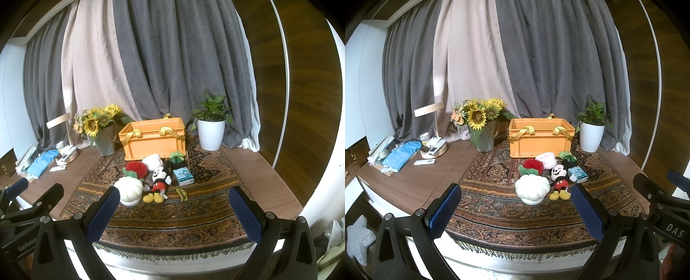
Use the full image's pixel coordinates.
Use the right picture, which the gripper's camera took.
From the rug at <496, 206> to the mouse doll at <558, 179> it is 0.221 meters.
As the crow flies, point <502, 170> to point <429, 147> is 0.479 meters.
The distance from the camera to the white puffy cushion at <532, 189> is 0.354 meters.
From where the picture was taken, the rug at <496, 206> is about 0.368 meters away.
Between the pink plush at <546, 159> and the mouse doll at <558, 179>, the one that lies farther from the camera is the pink plush.
